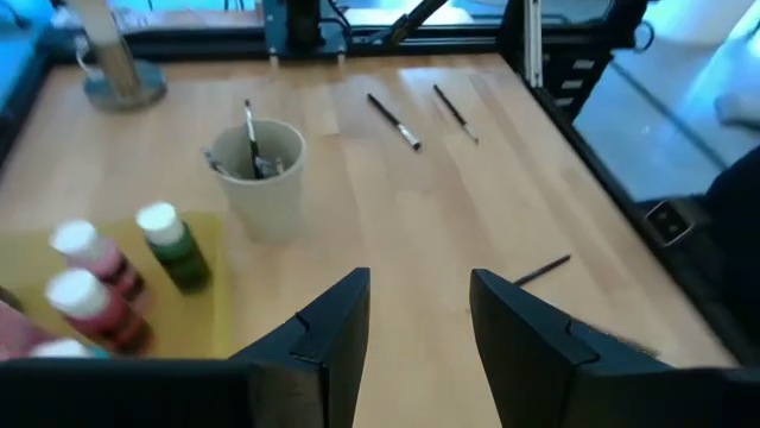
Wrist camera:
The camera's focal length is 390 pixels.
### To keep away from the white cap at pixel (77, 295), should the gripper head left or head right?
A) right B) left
A) right

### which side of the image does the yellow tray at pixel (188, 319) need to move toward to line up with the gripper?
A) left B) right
B) right

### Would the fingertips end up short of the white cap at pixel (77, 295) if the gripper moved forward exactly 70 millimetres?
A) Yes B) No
A) Yes

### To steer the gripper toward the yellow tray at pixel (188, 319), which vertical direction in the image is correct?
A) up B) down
B) down

